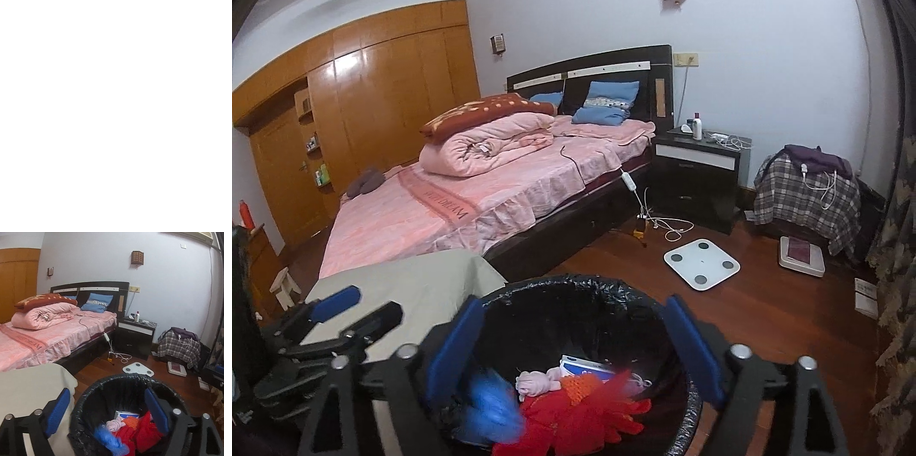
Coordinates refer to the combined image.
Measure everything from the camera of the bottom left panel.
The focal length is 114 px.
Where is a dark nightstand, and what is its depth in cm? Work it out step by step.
Position in the image: (135, 337)
Edge pixels: (114, 331), (152, 343)
Apparent size = √((152 − 114)² + (343 − 331)²) = 40 px
Actual size ≈ 52.3 cm
Distance = focal length × actual size ÷ apparent size = 114 × 52.3 ÷ 40 = 149.1 cm
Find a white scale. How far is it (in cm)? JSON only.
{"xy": [137, 369], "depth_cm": 128.1}
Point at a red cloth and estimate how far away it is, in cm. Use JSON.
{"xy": [144, 435], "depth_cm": 26.3}
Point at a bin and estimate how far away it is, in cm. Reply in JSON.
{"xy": [88, 398], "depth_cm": 28.9}
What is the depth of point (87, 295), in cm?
178.9
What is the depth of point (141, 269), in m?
1.268
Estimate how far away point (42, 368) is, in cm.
40.3
